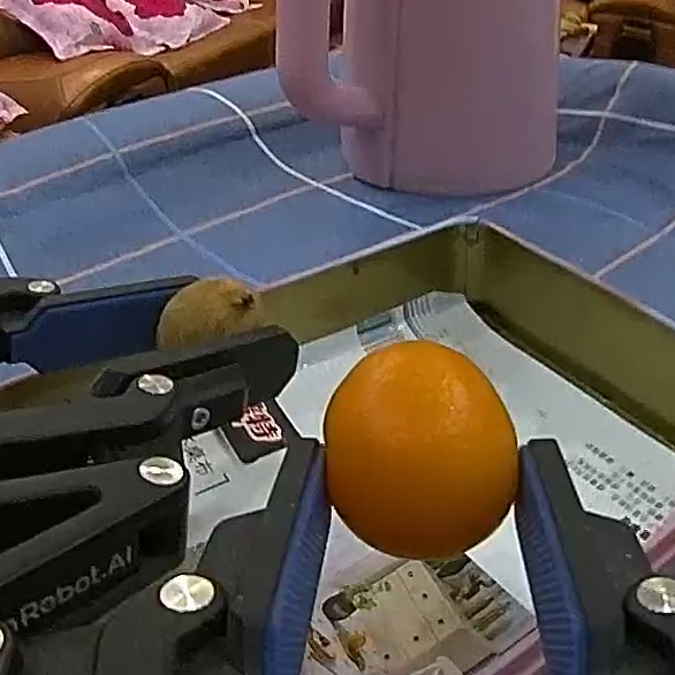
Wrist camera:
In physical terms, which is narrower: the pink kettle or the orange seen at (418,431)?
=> orange
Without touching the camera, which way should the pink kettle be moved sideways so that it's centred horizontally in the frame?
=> left
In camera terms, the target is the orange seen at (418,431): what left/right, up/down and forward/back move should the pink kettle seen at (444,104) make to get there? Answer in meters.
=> left: 0.015; down: 0.120; back: 0.277
